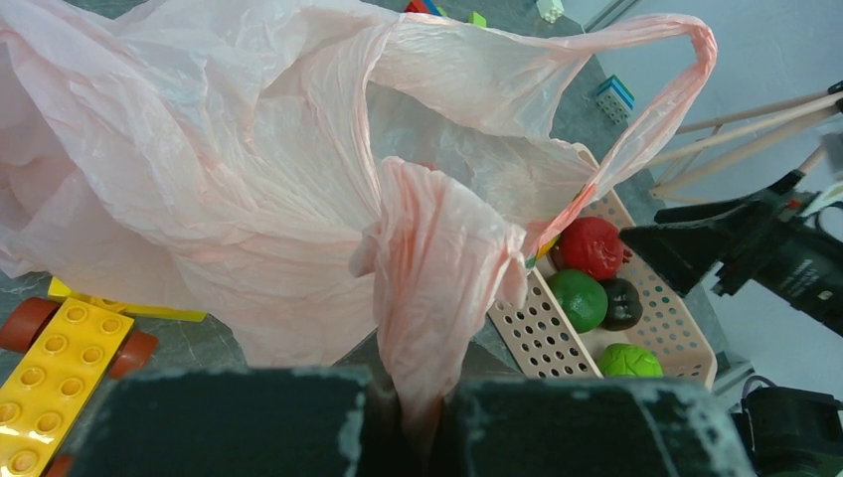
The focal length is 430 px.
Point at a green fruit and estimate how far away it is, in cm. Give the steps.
Location: (578, 292)
Edge pixels: (565, 270), (598, 324)
Size in the image = √((598 − 565)² + (324 − 270)²) = 63 px
Physical size ≈ 6.1 cm
Depth = focal length × physical size / size in the image = 430 × 6.1 / 63 = 41.6 cm
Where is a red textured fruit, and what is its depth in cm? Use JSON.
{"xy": [590, 250], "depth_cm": 46.3}
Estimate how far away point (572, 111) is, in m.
0.716
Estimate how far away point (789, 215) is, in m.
0.301
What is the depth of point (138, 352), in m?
0.234
